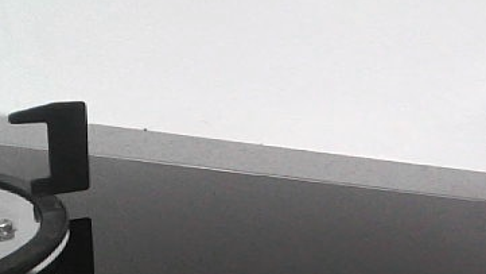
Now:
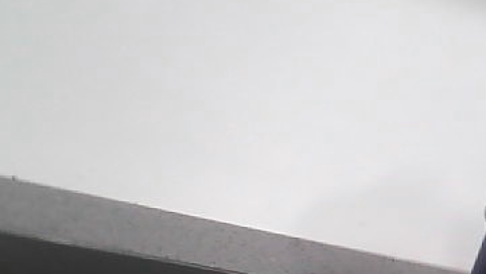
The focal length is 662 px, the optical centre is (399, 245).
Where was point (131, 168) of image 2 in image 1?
[253, 106]
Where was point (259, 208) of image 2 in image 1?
[381, 137]
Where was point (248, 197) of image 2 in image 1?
[370, 127]
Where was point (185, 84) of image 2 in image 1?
[299, 9]
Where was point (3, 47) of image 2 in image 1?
out of view
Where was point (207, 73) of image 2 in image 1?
out of view
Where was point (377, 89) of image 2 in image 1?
out of view
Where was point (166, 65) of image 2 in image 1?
out of view
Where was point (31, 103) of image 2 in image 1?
[155, 48]
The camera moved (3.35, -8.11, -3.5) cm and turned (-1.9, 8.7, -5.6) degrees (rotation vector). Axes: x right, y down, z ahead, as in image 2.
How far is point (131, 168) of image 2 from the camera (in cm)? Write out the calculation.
In image 1: (253, 106)
Lens distortion: small
With the camera's turn undone = (253, 106) rotated by (1.9, -8.7, 5.6) degrees = (158, 57)
Disparity in y = 57 − 168 = -111 px
Pixels from centre = 57 − 245 = -188 px
Depth = (focal length × move down − pixels from centre × move ahead) / disparity = (662 × (-8.11) − (-188) × (-3.5)) / (-111) = (-5368.82 − 658) / (-111) = -6026.82 / (-111) = 54.3 cm
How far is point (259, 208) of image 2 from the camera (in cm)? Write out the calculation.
In image 1: (381, 137)
Lens distortion: small
With the camera's turn undone = (381, 137) rotated by (1.9, -8.7, 5.6) degrees = (291, 106)
Disparity in y = 106 − 208 = -102 px
Pixels from centre = 106 − 245 = -139 px
Depth = (focal length × move down − pixels from centre × move ahead) / disparity = (662 × (-8.11) − (-139) × (-3.5)) / (-102) = (-5368.82 − 486.5) / (-102) = -5855.32 / (-102) = 57.4 cm
